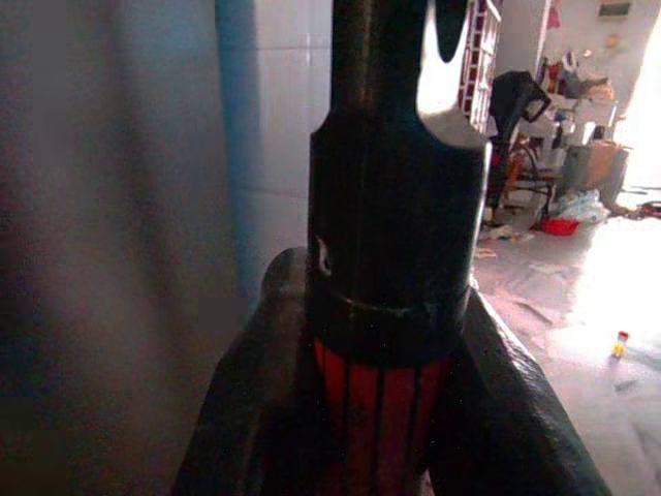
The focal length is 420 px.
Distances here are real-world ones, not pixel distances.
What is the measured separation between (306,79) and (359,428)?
660 millimetres

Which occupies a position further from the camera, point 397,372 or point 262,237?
point 262,237

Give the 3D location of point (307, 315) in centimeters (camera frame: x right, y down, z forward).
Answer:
(-0.4, 1.0, 6.4)

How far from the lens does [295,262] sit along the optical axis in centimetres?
8.2

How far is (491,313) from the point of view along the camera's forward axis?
0.067 metres

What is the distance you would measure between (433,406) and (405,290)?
0.069 ft

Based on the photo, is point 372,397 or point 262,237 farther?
point 262,237

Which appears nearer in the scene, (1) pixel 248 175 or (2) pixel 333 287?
(2) pixel 333 287

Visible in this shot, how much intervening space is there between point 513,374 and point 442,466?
19 millimetres

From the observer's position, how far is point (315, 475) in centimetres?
6.1

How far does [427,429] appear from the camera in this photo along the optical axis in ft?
0.213

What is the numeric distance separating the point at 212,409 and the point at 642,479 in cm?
133.2

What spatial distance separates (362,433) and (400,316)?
0.020m

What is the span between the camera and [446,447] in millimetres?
63

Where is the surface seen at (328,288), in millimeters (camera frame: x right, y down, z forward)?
(-1, 6, 58)

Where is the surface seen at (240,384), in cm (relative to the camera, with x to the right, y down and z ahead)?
(-1.3, 1.9, 5.9)

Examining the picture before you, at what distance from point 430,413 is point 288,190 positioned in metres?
0.695

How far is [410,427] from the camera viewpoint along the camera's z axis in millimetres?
63

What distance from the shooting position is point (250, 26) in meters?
0.659

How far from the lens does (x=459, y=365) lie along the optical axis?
0.062 metres

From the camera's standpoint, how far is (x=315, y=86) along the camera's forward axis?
0.652 m
